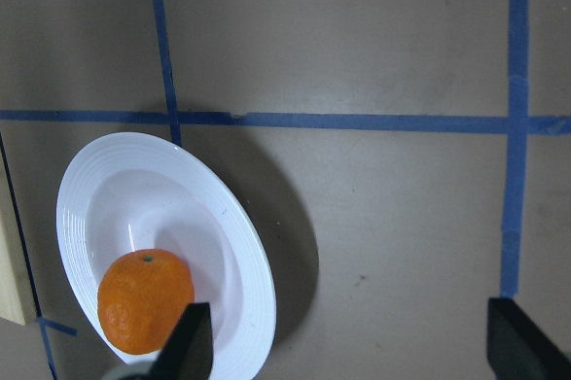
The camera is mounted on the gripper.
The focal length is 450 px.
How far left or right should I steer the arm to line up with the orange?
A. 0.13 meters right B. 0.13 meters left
B.
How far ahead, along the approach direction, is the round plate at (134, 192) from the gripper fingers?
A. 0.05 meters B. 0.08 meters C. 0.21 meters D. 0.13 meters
C.
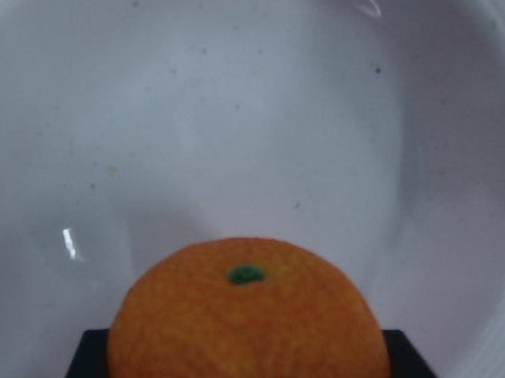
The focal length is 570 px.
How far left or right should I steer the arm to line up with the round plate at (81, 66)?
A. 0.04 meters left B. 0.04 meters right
A.
